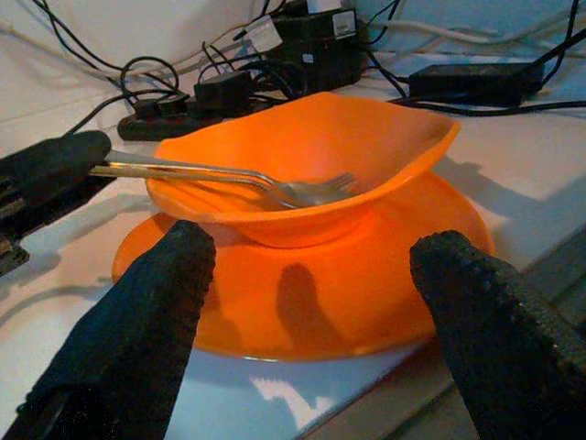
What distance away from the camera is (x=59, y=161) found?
198 millimetres

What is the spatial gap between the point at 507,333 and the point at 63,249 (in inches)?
13.09

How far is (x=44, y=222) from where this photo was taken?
0.682 feet

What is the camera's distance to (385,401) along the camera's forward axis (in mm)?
144

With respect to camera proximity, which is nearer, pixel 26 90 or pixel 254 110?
pixel 254 110

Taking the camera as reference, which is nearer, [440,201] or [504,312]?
[504,312]

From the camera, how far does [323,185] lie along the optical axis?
26.4 cm

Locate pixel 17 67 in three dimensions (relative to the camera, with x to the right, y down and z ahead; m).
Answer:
(-0.404, -0.217, 0.538)

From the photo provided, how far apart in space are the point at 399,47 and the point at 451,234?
511 millimetres

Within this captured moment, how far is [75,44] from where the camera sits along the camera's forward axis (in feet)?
1.819

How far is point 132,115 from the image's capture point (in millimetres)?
537

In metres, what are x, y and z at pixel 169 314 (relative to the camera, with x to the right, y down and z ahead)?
(-0.024, 0.019, 0.070)

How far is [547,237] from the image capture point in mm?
212

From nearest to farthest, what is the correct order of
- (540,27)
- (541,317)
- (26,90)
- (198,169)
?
(541,317), (198,169), (540,27), (26,90)

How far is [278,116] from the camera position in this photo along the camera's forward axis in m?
0.312

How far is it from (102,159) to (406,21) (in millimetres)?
458

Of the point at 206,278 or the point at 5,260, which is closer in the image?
the point at 206,278

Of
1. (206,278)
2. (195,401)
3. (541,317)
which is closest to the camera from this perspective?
(541,317)

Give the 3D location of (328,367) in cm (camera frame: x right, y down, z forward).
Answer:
(1.6, 6.8, 16.3)

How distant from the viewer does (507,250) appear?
0.208 meters

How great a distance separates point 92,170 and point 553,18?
43.4cm

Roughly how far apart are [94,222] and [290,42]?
39.1 centimetres

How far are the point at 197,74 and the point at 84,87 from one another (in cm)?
18.6
